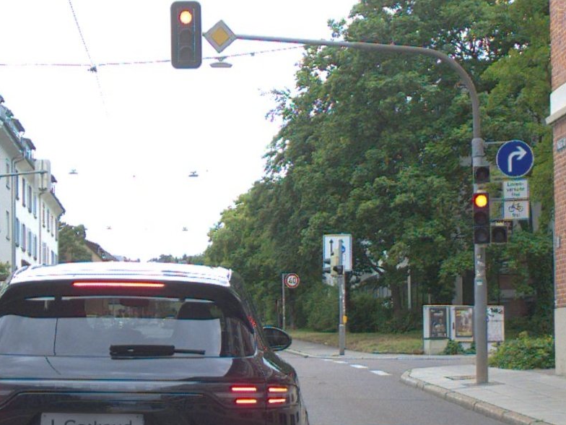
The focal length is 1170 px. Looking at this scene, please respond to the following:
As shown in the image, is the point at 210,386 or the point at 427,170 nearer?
the point at 210,386

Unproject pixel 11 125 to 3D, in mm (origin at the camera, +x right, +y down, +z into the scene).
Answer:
(-18547, -5698, 79107)

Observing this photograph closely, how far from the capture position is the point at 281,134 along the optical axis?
54.4 m

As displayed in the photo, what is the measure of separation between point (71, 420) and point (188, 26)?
14.7 m

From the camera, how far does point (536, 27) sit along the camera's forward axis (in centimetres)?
2592

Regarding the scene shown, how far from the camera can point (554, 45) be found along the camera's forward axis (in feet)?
67.4

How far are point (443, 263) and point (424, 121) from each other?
9.65m

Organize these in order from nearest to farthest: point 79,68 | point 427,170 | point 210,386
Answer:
point 210,386
point 79,68
point 427,170

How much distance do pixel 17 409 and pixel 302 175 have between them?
1583 inches

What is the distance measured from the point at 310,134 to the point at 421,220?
1145 centimetres

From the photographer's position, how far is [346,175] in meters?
44.1

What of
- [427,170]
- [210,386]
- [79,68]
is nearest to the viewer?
[210,386]

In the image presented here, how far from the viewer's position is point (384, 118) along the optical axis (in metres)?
47.0

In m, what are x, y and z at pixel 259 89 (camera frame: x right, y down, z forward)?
(-1.13, -5.58, 56.35)

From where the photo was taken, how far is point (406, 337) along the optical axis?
43.6 m

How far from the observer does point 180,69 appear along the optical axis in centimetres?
1942

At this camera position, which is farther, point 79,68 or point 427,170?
point 427,170

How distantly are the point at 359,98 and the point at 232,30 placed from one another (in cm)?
2447

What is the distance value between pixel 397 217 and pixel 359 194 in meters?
1.56

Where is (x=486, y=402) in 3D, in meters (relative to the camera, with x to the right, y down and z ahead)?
(2.85, 2.55, 16.50)

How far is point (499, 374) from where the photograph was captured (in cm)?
2103

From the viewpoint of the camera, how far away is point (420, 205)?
41.4 m
